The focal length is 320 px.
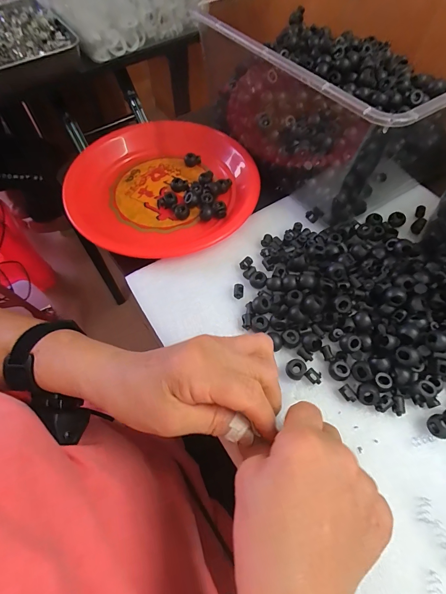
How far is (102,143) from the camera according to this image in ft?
1.350

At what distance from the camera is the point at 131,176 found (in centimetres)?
41.1

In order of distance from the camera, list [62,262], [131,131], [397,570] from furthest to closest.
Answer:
[62,262]
[131,131]
[397,570]

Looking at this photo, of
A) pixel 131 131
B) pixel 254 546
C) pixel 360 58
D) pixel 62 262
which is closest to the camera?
pixel 254 546

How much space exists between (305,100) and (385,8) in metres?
0.366

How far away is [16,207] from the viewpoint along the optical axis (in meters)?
1.058

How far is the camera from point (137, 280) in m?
0.328

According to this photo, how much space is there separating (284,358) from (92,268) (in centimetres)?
100.8

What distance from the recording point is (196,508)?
0.350 meters

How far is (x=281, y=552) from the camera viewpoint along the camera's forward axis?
15.5 cm

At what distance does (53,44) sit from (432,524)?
2.546 feet

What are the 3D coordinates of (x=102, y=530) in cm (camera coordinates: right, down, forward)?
(-8.4, 16.3, 22.0)

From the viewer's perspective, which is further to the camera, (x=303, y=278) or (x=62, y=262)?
(x=62, y=262)

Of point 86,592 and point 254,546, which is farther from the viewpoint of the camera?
point 86,592

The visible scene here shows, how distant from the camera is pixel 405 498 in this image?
0.788 feet

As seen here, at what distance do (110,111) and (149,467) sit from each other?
73.4cm

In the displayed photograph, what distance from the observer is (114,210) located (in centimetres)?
38.7

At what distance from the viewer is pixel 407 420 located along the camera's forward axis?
26.4 centimetres

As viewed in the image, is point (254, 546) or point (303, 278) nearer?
point (254, 546)

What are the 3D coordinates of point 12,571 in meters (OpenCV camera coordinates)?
(-0.112, 0.145, 0.167)

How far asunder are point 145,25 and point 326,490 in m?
0.737

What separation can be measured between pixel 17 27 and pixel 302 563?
2.535 ft

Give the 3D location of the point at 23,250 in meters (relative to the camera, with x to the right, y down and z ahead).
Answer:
(-0.660, -0.154, 1.033)
